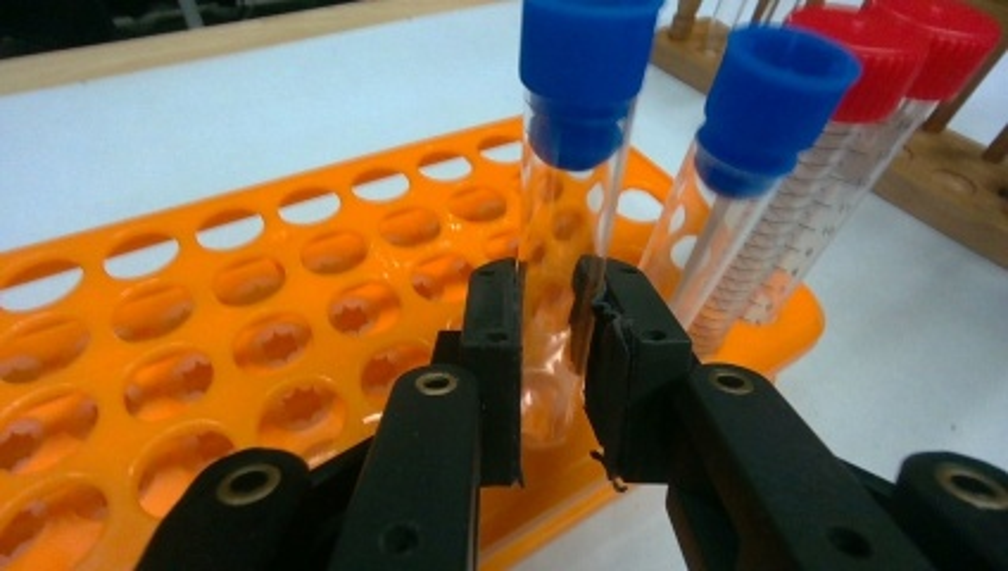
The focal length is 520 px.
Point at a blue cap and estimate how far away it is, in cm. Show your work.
Pixel: (788, 72)
Edges: (709, 93), (821, 133)
Span in the image = √((821 - 709)² + (133 - 93)²) = 119 px
True span ≈ 1.3 cm
Distance from the camera = focal length · true span / span in the image = 520 · 1.3 / 119 = 5.7 cm
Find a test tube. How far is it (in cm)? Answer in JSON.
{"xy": [586, 39], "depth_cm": 5.1}
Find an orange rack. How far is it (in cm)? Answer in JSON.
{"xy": [219, 324], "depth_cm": 12.4}
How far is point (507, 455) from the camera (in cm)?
8.1
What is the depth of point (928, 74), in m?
0.084
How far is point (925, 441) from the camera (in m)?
0.168
